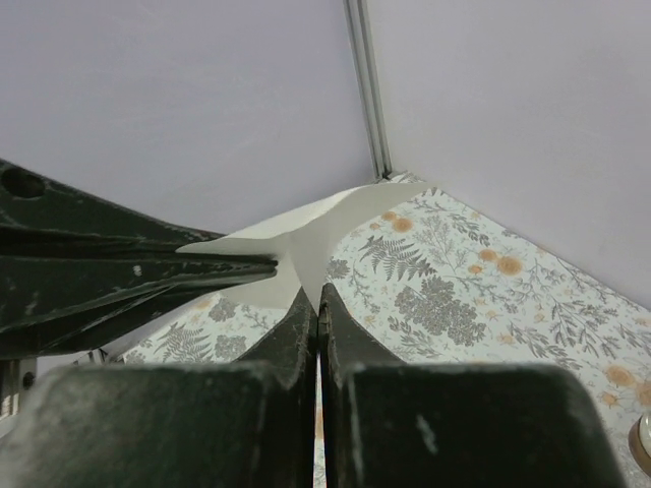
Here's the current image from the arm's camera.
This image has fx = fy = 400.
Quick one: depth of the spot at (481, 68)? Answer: ~584 mm.
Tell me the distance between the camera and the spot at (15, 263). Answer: ~91 mm.
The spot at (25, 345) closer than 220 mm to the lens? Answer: Yes.
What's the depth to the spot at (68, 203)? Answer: ~103 mm.
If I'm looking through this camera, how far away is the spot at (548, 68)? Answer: ~502 mm.
